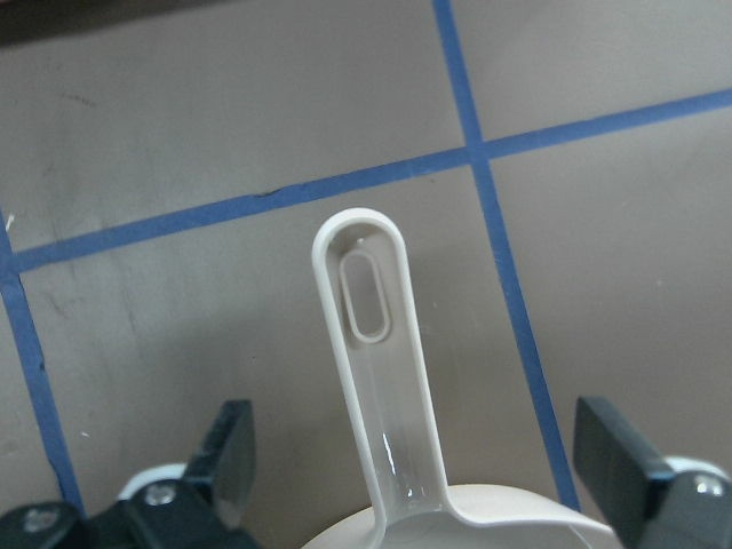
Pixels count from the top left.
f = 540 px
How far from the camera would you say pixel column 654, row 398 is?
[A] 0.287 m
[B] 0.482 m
A

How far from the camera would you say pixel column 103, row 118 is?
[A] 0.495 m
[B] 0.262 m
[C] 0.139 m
B

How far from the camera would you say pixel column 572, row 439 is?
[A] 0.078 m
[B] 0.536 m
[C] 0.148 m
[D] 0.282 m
D

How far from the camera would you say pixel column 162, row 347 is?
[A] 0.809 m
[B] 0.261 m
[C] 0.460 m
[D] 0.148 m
B

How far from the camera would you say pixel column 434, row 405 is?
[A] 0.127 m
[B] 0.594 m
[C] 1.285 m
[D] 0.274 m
D

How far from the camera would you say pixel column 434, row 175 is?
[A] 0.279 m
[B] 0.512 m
A

